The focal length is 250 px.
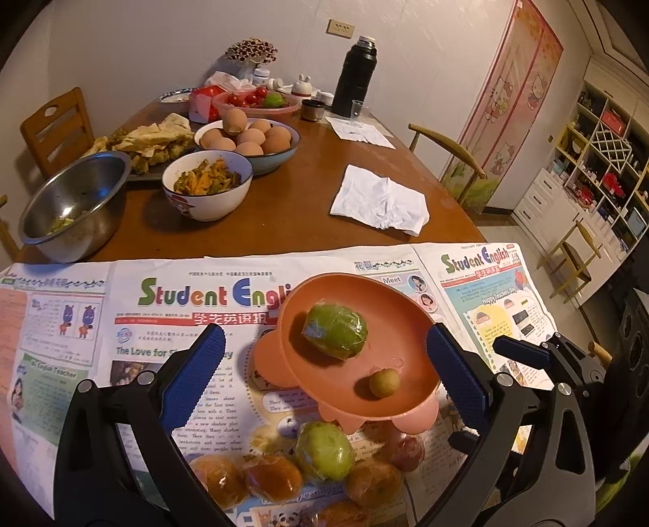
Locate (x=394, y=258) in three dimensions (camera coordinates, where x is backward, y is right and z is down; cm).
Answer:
(-31.5, 9.0, -0.1)

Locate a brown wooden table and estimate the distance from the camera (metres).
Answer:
[308, 194], 0.370 metres

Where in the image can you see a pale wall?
(162, 48)

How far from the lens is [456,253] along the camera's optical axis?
0.347 m

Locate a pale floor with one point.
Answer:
[523, 239]

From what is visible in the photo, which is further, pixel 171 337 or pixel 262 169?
pixel 262 169

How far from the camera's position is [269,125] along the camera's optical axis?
0.419 meters

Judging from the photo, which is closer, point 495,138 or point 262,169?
point 262,169

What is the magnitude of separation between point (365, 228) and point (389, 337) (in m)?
0.165

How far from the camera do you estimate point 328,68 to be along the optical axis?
0.875m

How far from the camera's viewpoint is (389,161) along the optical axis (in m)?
0.543

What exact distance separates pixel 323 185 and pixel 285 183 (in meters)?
0.064

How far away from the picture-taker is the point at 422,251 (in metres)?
0.338

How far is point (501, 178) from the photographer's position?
183.7 centimetres

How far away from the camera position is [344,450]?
0.130m

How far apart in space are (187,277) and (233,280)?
0.159ft

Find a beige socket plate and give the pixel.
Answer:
[340, 28]

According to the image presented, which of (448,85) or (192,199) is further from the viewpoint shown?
(448,85)

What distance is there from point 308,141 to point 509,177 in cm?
238.8

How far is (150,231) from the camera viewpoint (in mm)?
256

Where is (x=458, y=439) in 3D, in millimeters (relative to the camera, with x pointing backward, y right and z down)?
(-98, 76, 101)
